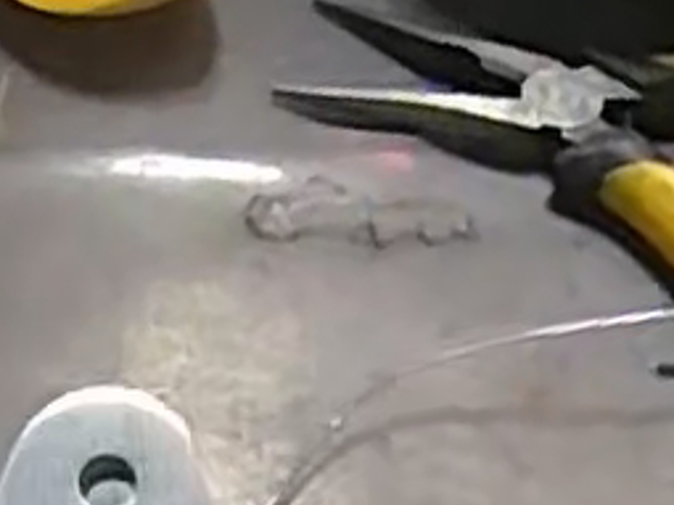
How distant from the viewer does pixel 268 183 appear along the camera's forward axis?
1.057ft

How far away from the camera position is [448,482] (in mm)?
297

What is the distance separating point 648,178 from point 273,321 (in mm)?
76

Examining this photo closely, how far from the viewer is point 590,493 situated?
0.299 m

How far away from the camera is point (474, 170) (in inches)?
13.27

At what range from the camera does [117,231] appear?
1.023 ft

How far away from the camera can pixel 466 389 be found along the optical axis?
0.308m

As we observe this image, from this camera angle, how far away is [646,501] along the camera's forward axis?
298mm

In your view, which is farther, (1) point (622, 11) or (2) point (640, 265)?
(1) point (622, 11)

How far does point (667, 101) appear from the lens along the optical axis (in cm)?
34.3

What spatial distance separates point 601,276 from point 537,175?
2.5cm

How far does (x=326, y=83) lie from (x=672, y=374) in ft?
0.300

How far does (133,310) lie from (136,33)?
7.0 centimetres

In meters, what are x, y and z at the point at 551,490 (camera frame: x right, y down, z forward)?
(0.037, 0.041, 0.299)

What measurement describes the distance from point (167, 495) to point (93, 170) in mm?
103

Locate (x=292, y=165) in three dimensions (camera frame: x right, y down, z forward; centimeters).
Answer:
(-0.9, -1.8, 32.8)

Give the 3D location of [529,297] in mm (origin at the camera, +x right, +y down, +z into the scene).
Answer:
(36, 8, 324)

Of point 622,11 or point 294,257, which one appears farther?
point 622,11

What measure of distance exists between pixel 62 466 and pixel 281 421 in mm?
73

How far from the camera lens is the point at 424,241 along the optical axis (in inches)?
12.90
